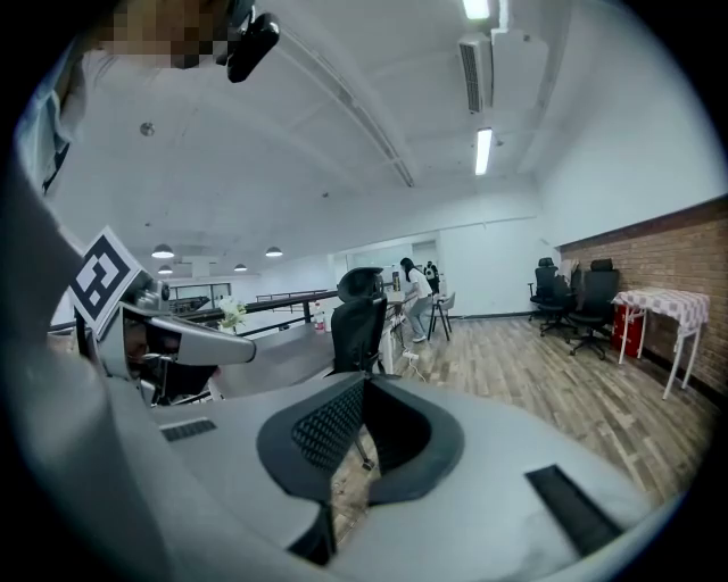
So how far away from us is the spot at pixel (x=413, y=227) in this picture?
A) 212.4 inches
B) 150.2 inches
B
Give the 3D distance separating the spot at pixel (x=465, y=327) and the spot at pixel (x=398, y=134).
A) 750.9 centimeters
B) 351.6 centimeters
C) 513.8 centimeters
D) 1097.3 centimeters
B
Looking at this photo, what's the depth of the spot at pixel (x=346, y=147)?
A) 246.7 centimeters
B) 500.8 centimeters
A
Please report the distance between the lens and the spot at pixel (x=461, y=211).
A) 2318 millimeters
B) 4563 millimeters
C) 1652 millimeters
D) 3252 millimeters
D
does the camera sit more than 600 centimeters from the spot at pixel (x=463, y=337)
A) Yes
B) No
B
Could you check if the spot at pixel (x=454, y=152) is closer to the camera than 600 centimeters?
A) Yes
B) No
A
